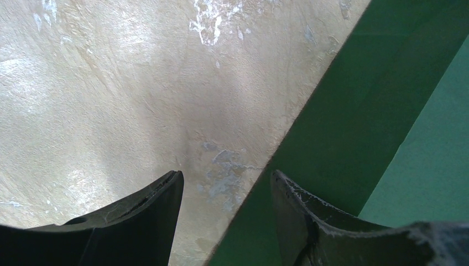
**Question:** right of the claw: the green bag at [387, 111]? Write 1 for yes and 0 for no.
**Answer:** 1

